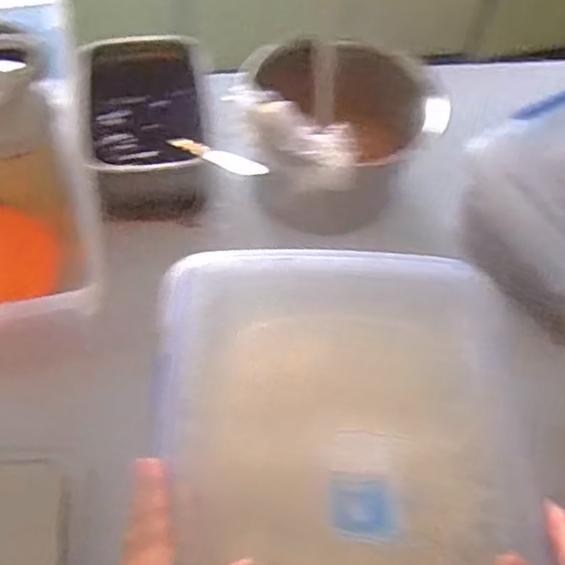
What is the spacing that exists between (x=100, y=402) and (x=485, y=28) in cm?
182.9

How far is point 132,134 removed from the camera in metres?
0.663

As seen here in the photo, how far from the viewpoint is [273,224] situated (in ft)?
2.321

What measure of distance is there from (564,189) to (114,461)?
17.67 inches

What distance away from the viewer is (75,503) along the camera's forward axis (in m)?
0.464

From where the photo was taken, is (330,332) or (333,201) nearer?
(330,332)

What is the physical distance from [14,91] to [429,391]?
1.279 ft

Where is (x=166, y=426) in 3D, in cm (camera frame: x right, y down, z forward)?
(-7.7, 9.5, 42.4)

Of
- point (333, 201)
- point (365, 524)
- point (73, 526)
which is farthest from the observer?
point (333, 201)

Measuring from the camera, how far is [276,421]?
446mm

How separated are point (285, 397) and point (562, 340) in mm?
307

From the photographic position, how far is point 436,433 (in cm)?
44.7

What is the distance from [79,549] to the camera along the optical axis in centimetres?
45.1

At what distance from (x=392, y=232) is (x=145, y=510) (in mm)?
434

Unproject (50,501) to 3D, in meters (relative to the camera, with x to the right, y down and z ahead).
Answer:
(-0.180, 0.171, 0.489)

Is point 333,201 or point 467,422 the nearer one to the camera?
point 467,422

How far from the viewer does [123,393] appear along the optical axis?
495 millimetres

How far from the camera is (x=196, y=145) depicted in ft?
2.084

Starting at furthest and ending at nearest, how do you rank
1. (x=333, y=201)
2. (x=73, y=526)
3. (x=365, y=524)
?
1. (x=333, y=201)
2. (x=73, y=526)
3. (x=365, y=524)

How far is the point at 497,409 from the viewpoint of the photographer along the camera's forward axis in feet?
1.472

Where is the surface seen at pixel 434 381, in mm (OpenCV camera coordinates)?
(102, 69, 468)

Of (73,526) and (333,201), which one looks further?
(333,201)

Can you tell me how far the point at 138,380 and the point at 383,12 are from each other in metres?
1.612
